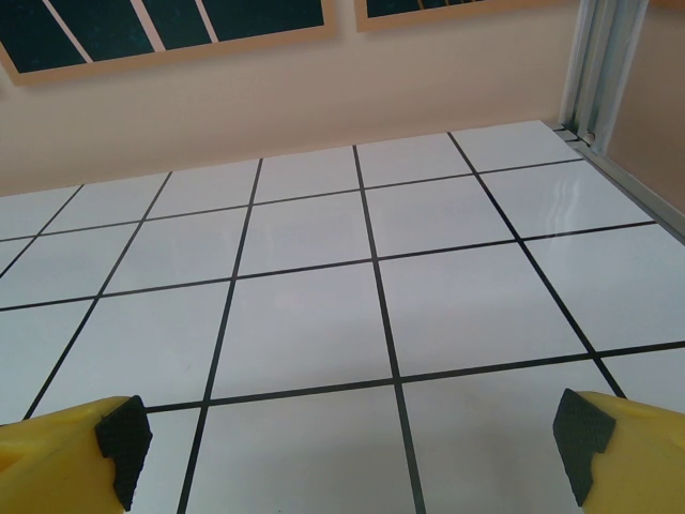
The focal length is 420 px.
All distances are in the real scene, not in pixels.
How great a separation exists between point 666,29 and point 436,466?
0.41 metres

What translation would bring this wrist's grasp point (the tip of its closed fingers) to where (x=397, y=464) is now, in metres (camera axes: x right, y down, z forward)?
(0.022, 0.053, 0.088)

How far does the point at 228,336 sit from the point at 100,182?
1.115 ft

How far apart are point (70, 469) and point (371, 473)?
0.14m

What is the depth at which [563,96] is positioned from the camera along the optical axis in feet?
1.52

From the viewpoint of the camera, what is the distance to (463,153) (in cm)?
40.2

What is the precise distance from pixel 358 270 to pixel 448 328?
0.252 feet

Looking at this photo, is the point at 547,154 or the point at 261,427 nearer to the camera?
the point at 261,427

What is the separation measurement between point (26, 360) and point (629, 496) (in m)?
0.31

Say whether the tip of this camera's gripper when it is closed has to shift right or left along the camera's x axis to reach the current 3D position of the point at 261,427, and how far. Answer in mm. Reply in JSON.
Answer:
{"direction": "left", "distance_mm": 41}

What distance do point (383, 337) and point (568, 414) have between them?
5.99 inches

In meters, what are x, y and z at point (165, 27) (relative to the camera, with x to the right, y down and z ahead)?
(-0.169, -0.224, 0.401)

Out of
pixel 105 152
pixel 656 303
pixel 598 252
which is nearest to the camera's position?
pixel 656 303

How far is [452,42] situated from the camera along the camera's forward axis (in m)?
0.42

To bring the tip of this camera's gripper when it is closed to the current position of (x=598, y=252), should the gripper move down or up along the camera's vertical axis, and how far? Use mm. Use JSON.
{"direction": "up", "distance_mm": 40}

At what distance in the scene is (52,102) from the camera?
1.416ft

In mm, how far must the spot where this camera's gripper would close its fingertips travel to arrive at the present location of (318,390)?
128

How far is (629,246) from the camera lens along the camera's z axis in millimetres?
269

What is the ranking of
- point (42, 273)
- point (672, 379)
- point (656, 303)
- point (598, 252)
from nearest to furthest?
1. point (672, 379)
2. point (656, 303)
3. point (598, 252)
4. point (42, 273)

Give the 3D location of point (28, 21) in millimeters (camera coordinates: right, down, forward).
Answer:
(-293, -223, 392)

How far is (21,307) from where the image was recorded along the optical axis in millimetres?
302

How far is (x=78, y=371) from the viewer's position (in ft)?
0.81

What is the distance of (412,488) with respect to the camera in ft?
0.57

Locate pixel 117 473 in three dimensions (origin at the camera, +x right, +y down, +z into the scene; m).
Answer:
(-0.045, 0.042, 0.083)

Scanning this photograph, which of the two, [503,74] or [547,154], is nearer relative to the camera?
[547,154]

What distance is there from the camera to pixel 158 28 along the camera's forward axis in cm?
40.1

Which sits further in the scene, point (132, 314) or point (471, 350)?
point (132, 314)
